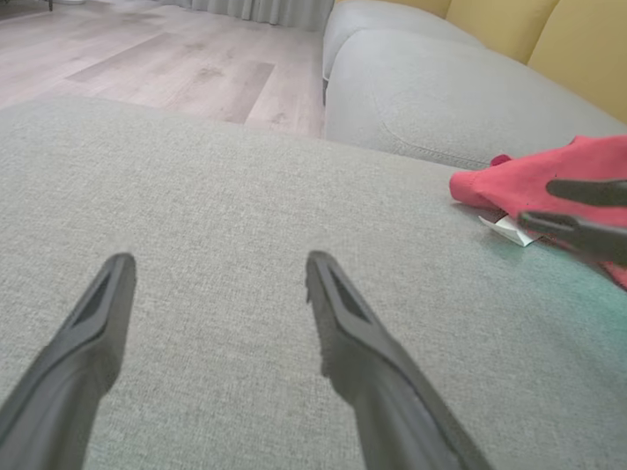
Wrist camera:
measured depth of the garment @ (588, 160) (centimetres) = 32.2
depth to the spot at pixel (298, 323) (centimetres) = 21.9
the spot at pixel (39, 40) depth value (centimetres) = 180.8
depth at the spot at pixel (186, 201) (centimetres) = 28.3
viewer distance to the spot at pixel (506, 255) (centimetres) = 31.6
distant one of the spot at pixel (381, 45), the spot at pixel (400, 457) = spot at pixel (381, 45)
